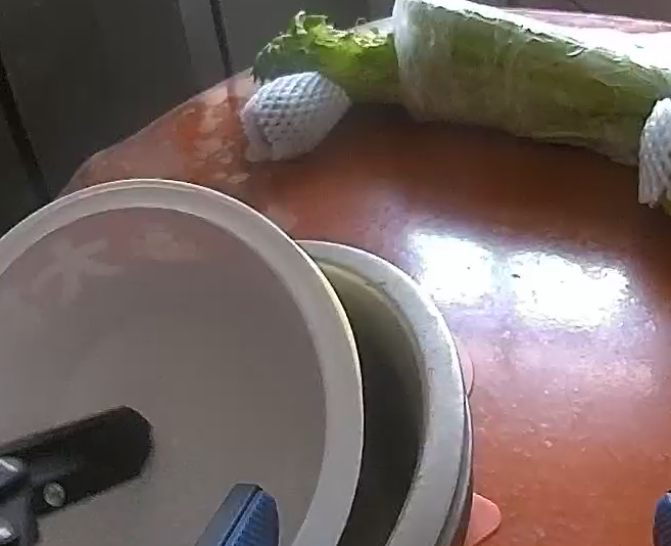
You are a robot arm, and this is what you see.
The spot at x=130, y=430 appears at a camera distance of 15 cm.
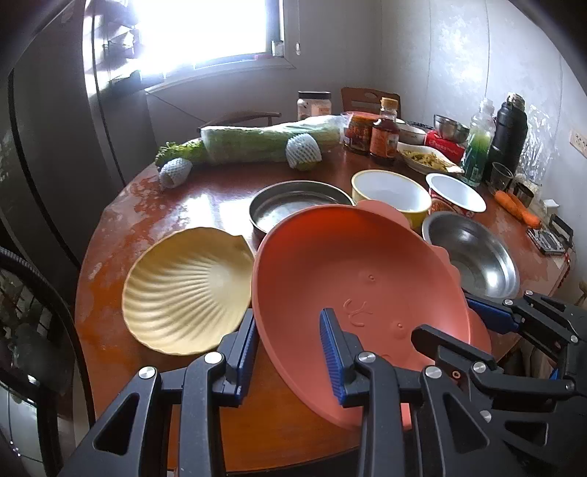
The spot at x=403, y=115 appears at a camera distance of 110 cm.
